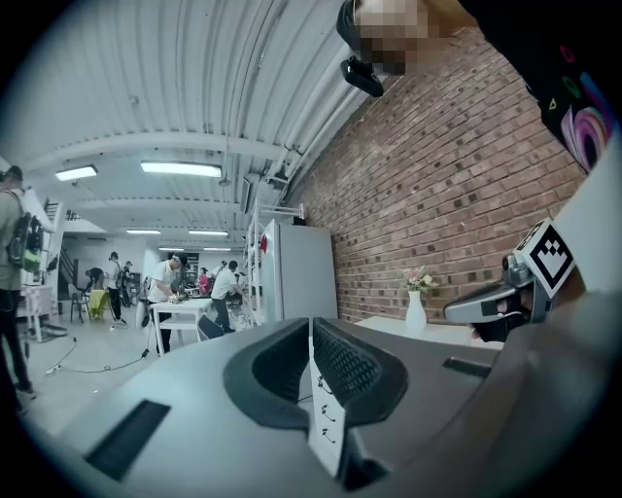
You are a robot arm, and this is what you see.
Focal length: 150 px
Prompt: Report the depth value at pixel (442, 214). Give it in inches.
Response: 24 in

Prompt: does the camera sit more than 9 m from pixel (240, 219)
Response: no

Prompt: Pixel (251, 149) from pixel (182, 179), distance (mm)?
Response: 1787 mm

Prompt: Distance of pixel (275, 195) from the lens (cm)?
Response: 277 cm

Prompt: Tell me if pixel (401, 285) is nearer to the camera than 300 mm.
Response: no

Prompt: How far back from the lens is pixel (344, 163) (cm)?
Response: 133 cm

